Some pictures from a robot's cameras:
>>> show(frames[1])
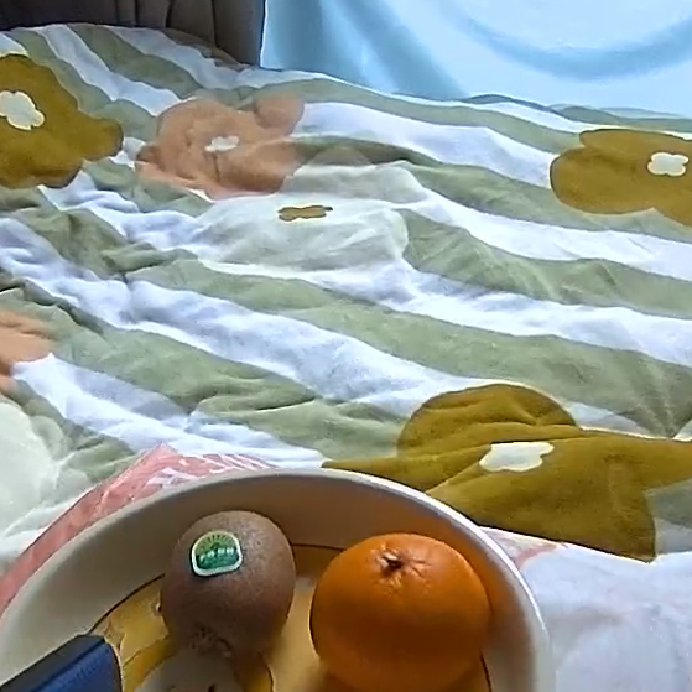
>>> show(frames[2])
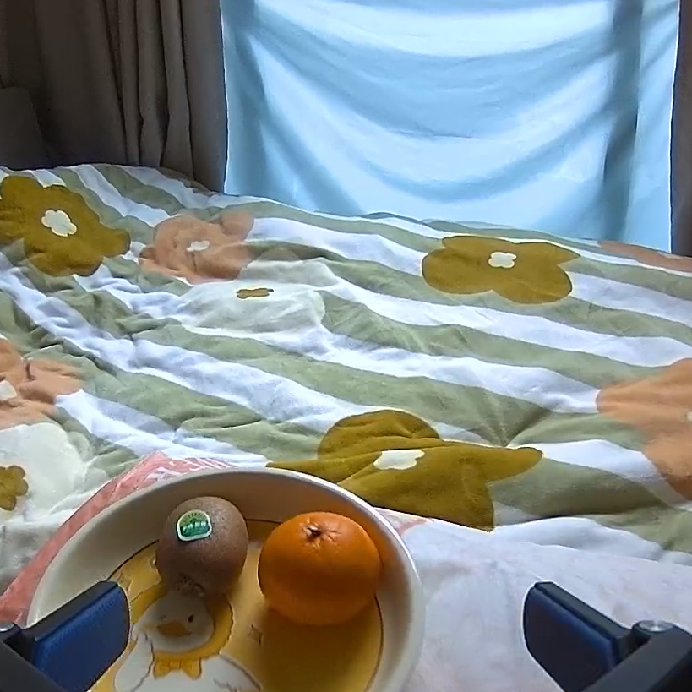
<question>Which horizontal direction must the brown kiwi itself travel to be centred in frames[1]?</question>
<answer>Right</answer>
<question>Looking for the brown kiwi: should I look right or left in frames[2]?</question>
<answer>Left</answer>
